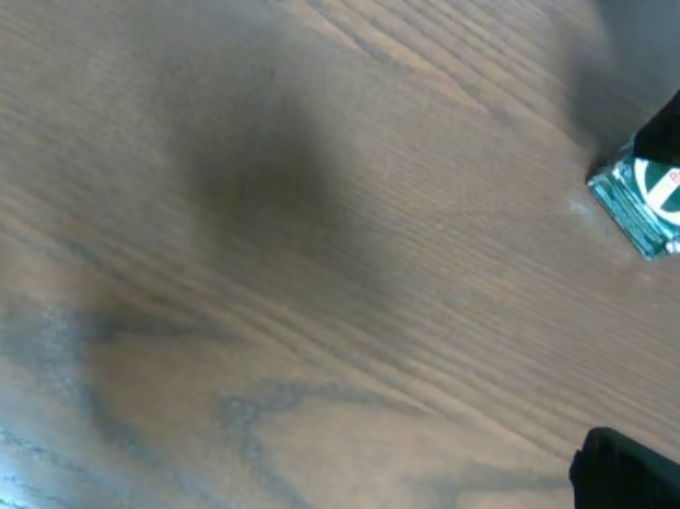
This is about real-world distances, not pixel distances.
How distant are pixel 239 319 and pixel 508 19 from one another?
26.2 cm

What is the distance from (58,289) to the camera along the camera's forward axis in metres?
0.256

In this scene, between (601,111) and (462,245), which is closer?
(462,245)

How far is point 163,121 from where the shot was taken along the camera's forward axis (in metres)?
0.292

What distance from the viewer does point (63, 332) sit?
25.3 cm

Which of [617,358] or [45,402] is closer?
[45,402]

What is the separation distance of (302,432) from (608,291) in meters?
0.206

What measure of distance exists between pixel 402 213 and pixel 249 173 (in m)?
0.087

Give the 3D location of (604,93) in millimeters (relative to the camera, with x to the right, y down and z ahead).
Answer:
(171, -105, 410)

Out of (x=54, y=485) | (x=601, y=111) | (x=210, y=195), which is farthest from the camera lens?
(x=601, y=111)

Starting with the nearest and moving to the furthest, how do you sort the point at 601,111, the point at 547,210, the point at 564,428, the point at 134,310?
1. the point at 134,310
2. the point at 564,428
3. the point at 547,210
4. the point at 601,111

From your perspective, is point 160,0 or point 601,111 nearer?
point 160,0

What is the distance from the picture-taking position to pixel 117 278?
0.267m

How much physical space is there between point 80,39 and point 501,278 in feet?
0.837

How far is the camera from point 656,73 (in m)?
0.433

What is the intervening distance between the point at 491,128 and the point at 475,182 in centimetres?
3.9

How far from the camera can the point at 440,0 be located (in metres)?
0.376

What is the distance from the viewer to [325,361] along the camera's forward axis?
0.296 metres

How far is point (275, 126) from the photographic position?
0.314 metres

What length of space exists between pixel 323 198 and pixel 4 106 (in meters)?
0.160

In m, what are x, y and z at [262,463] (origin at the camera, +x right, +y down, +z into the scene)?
(-0.036, 0.096, 0.273)

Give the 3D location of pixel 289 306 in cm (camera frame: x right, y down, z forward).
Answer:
(-2.5, 2.5, 29.5)

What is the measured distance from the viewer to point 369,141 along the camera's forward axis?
1.095ft
